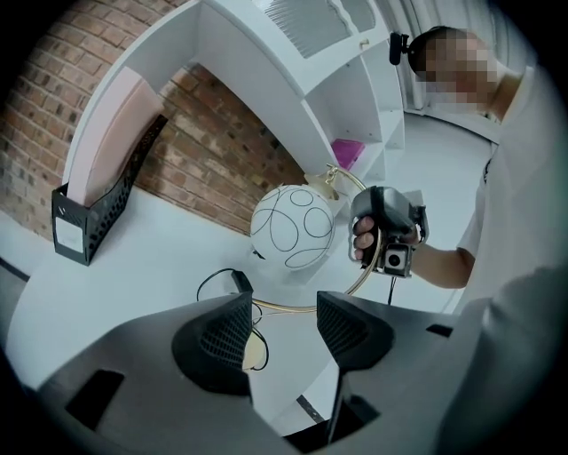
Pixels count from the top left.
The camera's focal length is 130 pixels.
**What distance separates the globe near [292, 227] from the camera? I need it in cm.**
16.4 cm

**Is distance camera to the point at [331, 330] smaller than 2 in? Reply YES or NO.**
NO

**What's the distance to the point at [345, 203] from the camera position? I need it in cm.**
54.7 cm

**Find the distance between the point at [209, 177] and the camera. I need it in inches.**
18.8 in

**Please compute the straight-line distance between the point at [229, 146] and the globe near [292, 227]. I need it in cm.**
49.0 cm

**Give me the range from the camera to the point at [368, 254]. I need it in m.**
0.150 m

